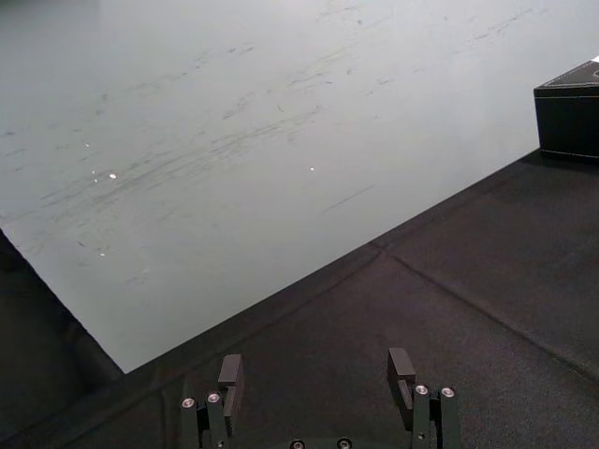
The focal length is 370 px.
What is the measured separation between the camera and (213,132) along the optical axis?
635 mm

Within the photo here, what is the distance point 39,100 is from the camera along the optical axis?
1.880ft

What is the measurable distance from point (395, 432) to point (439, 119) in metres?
0.632

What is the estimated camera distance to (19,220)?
23.63 inches

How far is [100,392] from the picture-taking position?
1.754ft

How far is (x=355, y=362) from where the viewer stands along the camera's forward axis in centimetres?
39.0

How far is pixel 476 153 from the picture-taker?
81.6 centimetres

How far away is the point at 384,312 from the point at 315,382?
0.114 meters

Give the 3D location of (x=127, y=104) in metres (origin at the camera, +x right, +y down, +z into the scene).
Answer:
(-0.281, -0.194, 0.592)

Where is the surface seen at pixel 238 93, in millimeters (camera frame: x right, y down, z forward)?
(-109, -223, 628)

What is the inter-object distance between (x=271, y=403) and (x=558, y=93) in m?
0.533

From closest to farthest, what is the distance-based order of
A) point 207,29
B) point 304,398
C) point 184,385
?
1. point 304,398
2. point 184,385
3. point 207,29

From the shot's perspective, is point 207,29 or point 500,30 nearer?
point 207,29

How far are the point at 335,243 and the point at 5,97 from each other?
0.610 metres

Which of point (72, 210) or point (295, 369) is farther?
point (72, 210)

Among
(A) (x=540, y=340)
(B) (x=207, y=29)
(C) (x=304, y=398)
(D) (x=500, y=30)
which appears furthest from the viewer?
(D) (x=500, y=30)

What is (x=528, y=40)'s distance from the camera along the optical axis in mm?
760

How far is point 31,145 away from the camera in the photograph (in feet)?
1.909

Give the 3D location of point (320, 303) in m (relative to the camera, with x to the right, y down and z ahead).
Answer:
(0.024, 0.107, 0.506)

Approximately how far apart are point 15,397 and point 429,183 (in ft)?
2.707

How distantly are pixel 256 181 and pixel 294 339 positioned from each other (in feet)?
1.045

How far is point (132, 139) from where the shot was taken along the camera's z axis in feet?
1.988

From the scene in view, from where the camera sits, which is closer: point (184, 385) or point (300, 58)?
point (184, 385)
